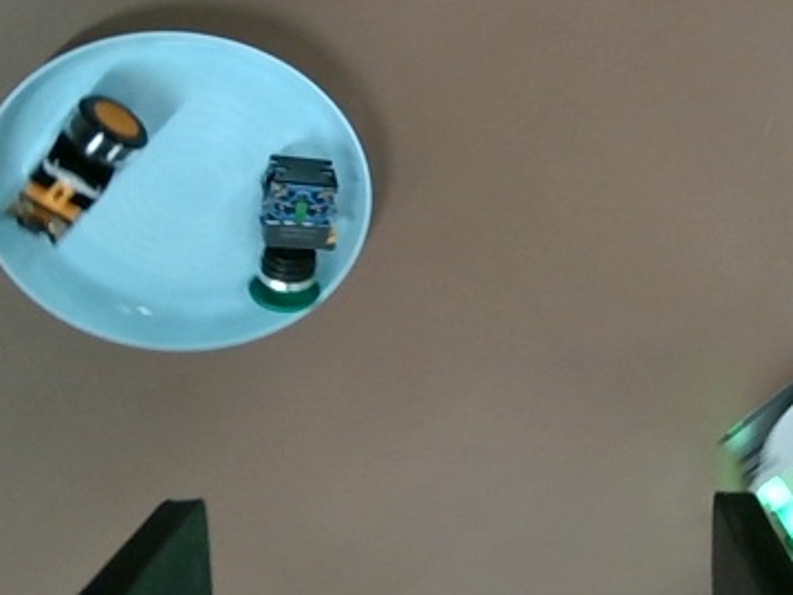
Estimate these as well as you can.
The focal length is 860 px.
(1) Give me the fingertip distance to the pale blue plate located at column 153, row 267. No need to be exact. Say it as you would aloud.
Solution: thirty-five centimetres
